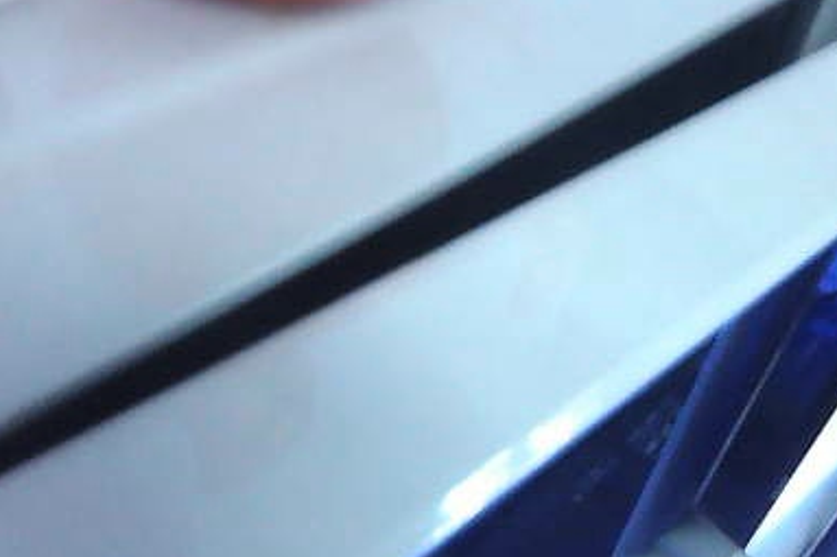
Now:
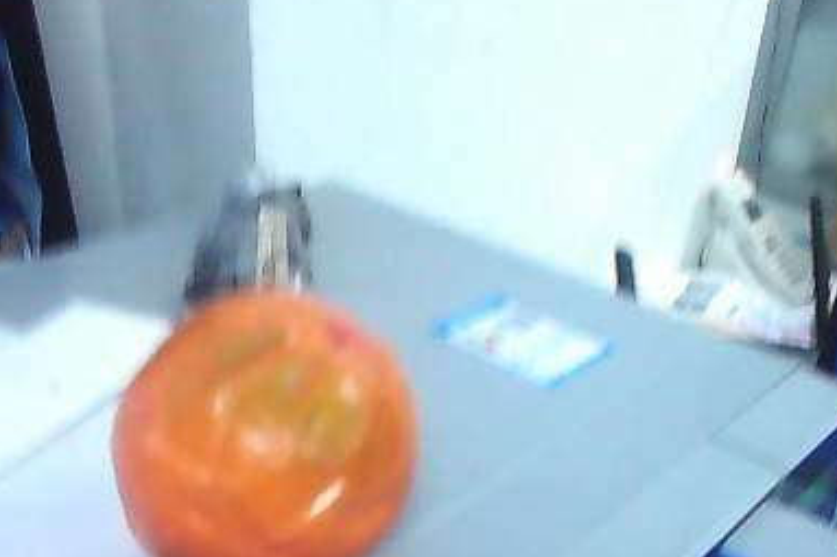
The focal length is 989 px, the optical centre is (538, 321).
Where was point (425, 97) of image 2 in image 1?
out of view
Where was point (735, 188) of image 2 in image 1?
out of view
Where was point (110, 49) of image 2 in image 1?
out of view
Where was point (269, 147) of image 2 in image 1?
out of view
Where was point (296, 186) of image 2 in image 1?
out of view
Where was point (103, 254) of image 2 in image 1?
out of view
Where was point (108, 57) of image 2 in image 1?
out of view
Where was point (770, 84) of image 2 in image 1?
out of view
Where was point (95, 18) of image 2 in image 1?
out of view
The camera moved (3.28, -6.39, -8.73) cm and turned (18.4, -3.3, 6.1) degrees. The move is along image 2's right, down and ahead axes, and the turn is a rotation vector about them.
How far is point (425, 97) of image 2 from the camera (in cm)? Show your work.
Same point in image 1: out of view, so can't triangulate
Depth ≈ 70.4 cm
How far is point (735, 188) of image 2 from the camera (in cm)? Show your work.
Same point in image 1: out of view, so can't triangulate
Depth ≈ 104.3 cm
